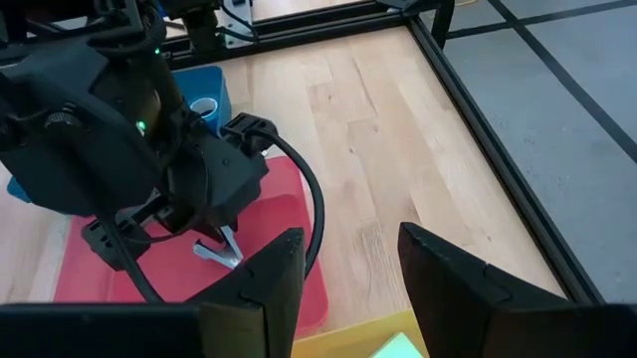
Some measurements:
- Determine the left-right offset of the remover near (221, 252) from the fingertips. Answer in inches. No need to be exact.
= 5 to the left
- How far ahead, along the approach direction, is the remover near (221, 252) from the gripper fingers, in inches? No need to be exact. Just the number.
= 8
- Would the jaws have to travel up or down in the wrist-cam image to be aimed directly at the remover near (221, 252)?
= down
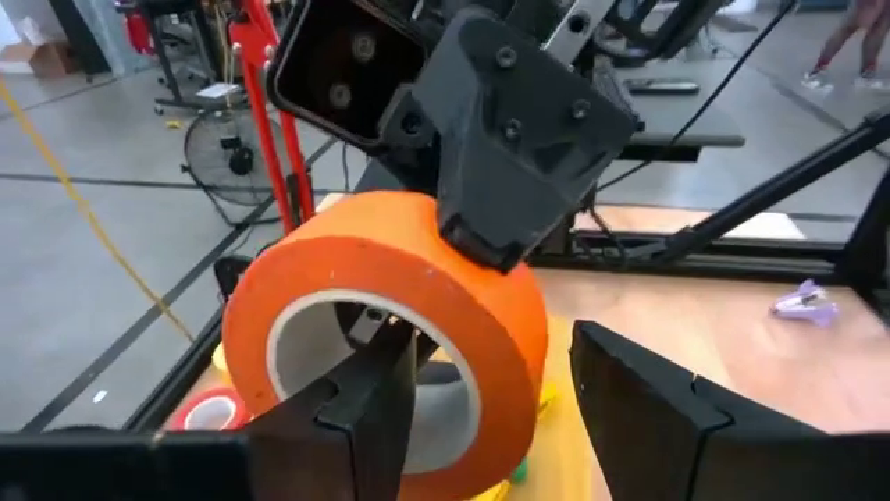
- Determine the left-right offset of the red roll near (209, 415) from the fingertips. Answer in inches. No need to be exact.
= 9 to the left
- How far ahead, along the approach direction, is the red roll near (209, 415) from the gripper fingers, in inches? No need to be exact. Just the number.
= 9
- Would the jaws have to travel up or down in the wrist-cam image to be aimed directly at the red roll near (209, 415)?
= down
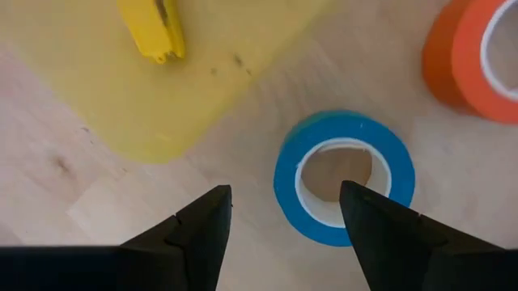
- Determine the left-right offset of the orange roll from the fingertips. Answer in inches. No need to be exact.
= 3 to the right
- Would the jaws have to travel up or down in the wrist-cam image to be aimed directly at the yellow stapler remover?
= up
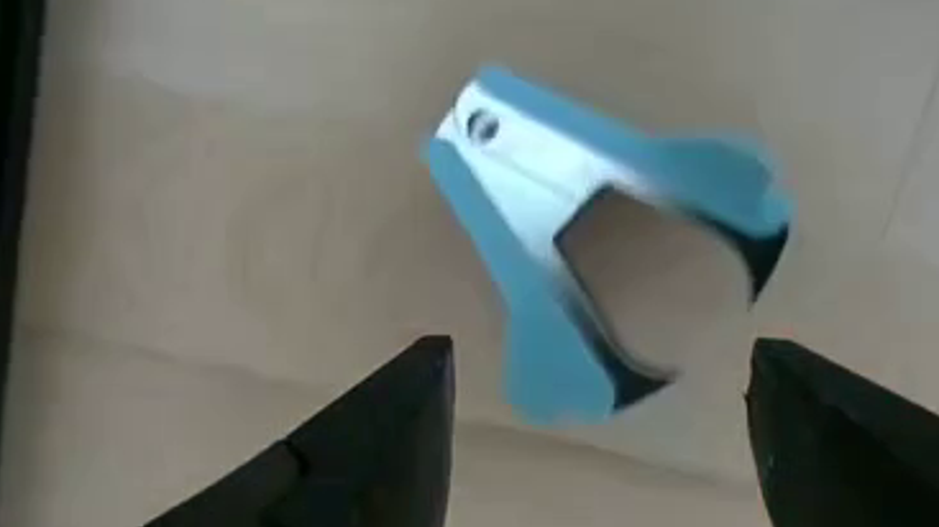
- Would the jaws have to travel up or down in the wrist-cam image to be aimed directly at the stapler remover near (533, 195)?
= up
